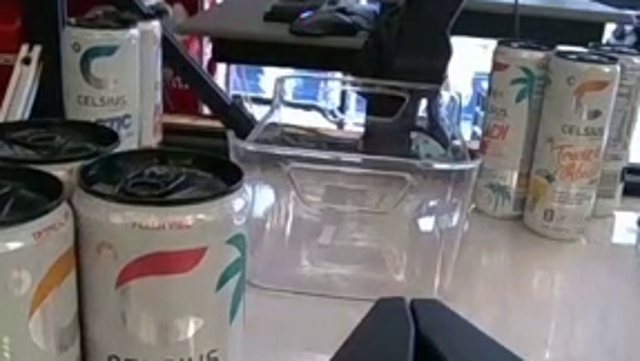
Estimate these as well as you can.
Determine whether pixel (x=538, y=30) is positioned farther from the camera than pixel (x=52, y=12).
1: No
2: Yes
2
Is pixel (x=266, y=56) in front of pixel (x=469, y=346), as seen from the camera?
1: Yes
2: No
2
what depth is pixel (x=324, y=59) at
1: 2.36 meters
2: 0.87 meters
3: 1.44 meters
4: 0.53 meters
3
farther from camera: pixel (x=237, y=72) or pixel (x=404, y=197)?
1: pixel (x=237, y=72)
2: pixel (x=404, y=197)
1
